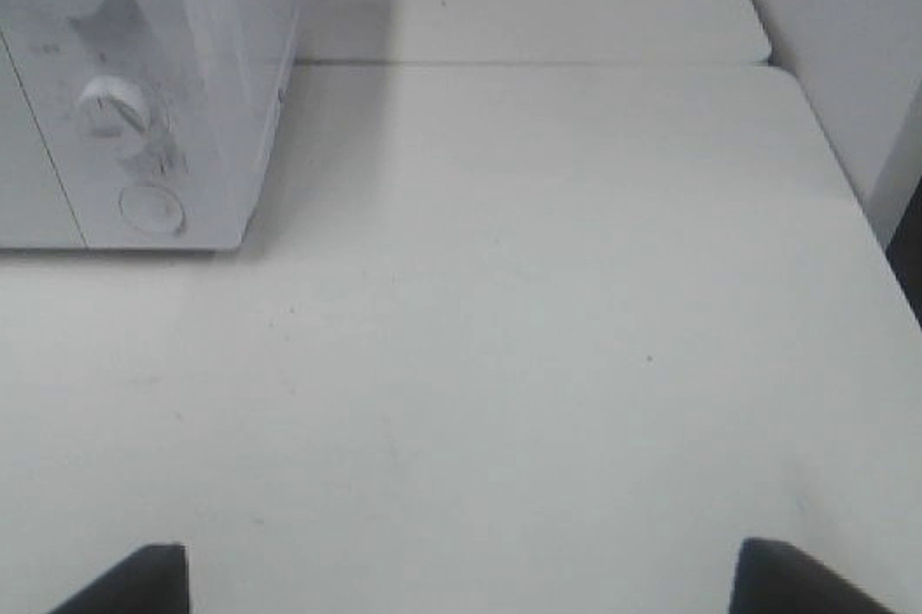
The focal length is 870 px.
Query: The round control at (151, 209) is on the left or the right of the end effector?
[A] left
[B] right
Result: A
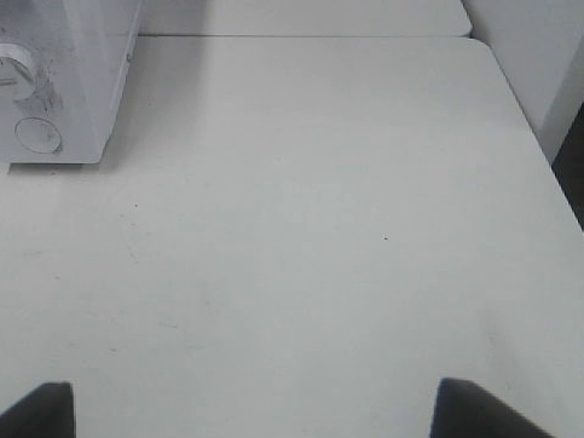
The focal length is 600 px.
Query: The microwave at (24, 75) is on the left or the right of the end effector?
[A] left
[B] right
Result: A
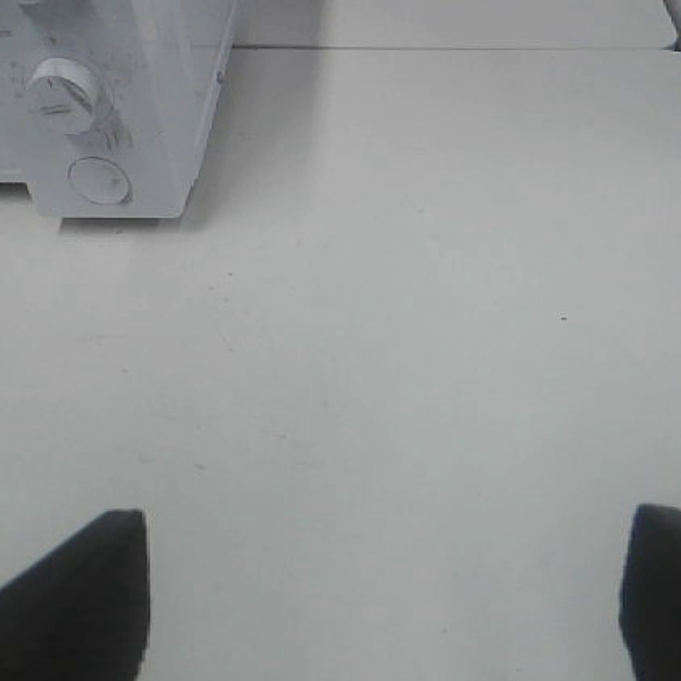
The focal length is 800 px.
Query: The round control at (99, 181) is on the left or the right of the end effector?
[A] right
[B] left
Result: B
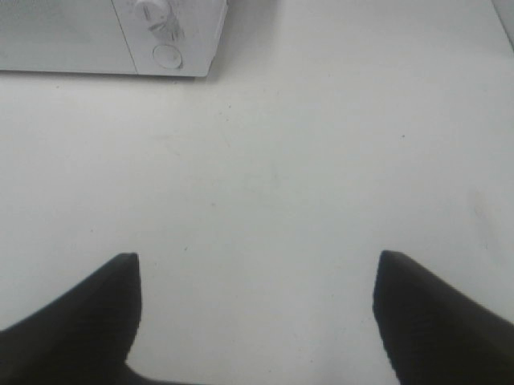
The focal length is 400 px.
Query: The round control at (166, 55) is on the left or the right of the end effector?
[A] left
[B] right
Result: A
